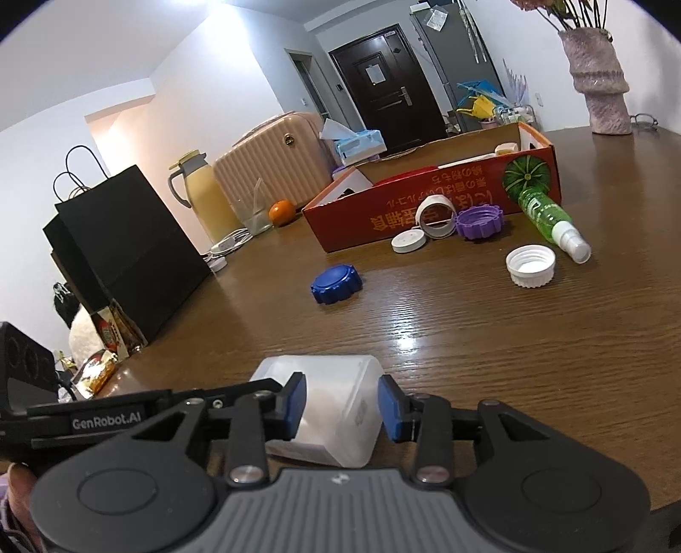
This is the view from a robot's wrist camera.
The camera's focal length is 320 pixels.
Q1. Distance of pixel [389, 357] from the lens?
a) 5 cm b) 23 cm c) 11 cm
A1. b

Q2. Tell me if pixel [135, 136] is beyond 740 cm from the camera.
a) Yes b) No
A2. b

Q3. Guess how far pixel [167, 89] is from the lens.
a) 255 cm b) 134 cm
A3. a

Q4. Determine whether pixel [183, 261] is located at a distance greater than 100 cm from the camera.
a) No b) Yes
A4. a

